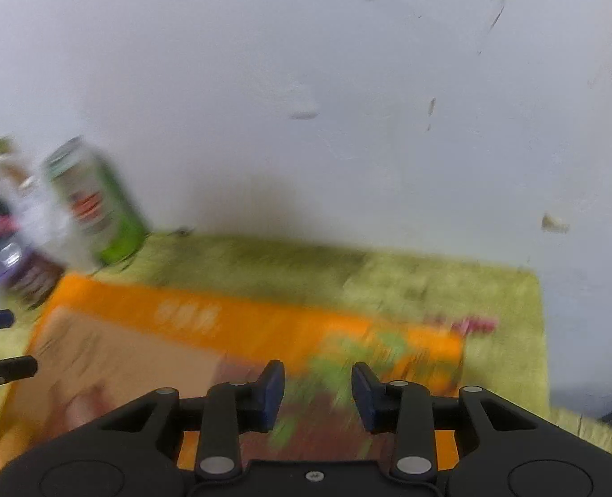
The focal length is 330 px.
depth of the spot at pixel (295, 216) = 14.5 in.
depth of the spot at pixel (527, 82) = 7.8 in.
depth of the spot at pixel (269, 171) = 13.9 in.
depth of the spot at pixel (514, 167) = 10.1 in.
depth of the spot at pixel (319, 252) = 13.3 in.
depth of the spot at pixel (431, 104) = 9.7 in.
